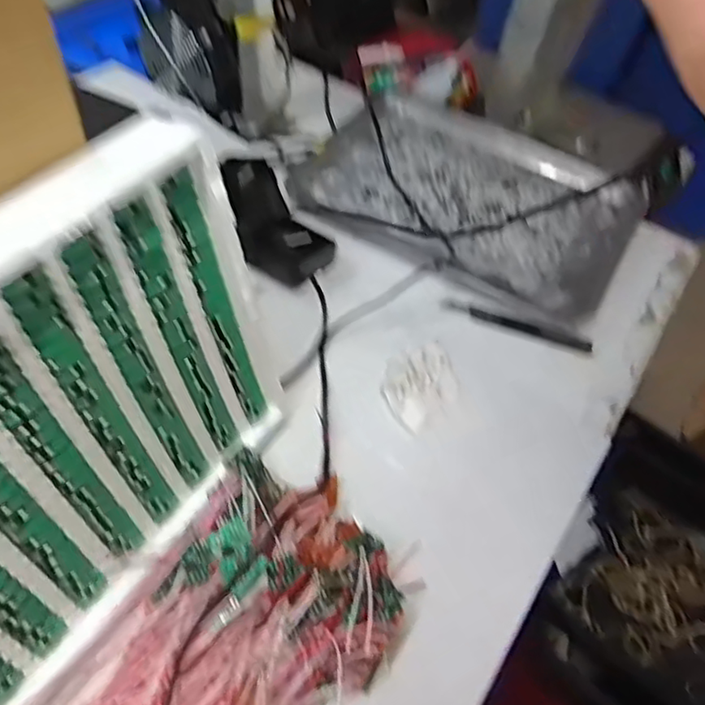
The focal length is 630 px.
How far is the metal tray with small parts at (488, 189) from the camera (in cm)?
72.8
